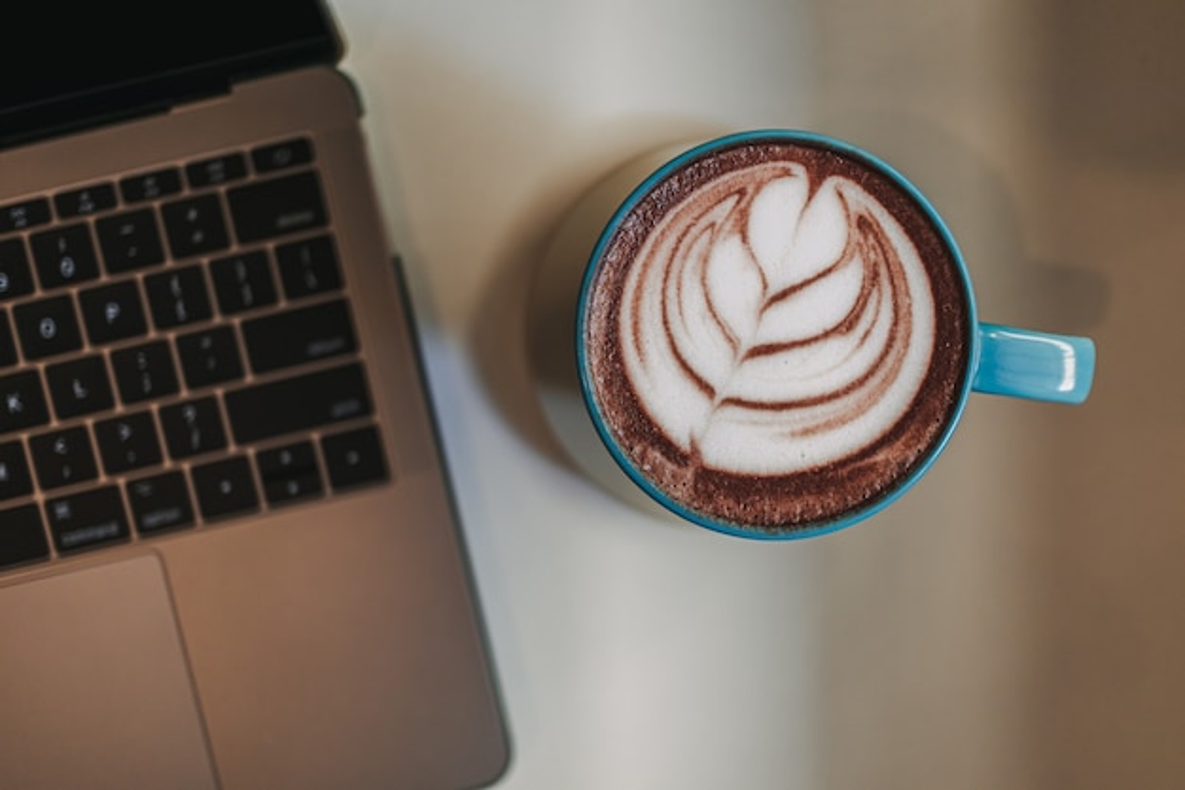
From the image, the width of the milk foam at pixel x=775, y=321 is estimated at 6.3 cm.
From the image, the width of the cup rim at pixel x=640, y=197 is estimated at 8.4 cm.
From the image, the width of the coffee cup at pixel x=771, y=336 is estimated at 11.8 cm.
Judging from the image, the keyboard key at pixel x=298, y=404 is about 3.2 cm long.
